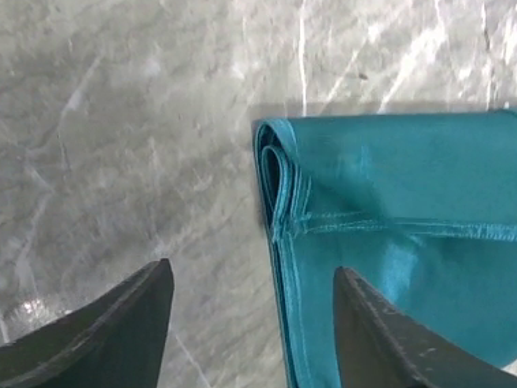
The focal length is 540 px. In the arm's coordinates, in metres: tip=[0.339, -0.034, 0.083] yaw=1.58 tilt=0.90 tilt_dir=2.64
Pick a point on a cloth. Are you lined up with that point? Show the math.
Cloth: at (469, 215)
Spot straight below the gripper: (160, 238)
Gap right in the picture ≈ 0.152 m
Gap up in the picture ≈ 0.004 m
Picture right, in the arm's axes = (cos(yaw), sin(yaw)) = (cos(1.58), sin(1.58)) = (-0.009, 1.000)
Picture up, in the arm's axes = (-sin(yaw), cos(yaw)) = (-1.000, -0.009)
Move = gap right × picture right + gap up × picture up = 0.152 × (-0.009, 1.000) + 0.004 × (-1.000, -0.009) = (-0.005, 0.152) m
New position = tip + move = (0.339, -0.034) + (-0.005, 0.152) = (0.334, 0.118) m
Length of the move = √((-0.005)² + 0.152²) = 0.152 m
Lined up (within 0.02 m)? 0.152 ≥ 0.02, so no
